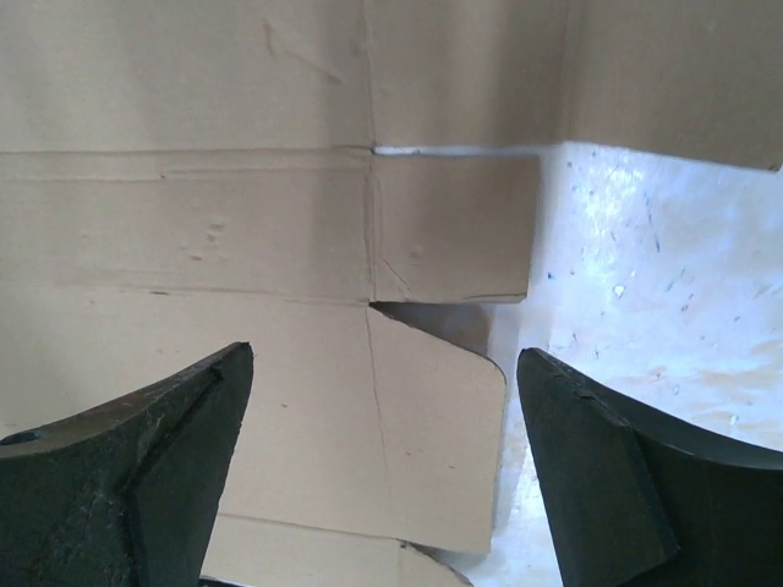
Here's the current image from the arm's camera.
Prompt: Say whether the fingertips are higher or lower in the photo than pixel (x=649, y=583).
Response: Higher.

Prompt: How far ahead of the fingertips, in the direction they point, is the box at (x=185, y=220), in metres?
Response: 0.07 m.

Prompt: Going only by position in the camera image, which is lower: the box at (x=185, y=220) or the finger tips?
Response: The finger tips.

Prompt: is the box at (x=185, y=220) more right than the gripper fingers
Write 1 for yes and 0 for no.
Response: 0

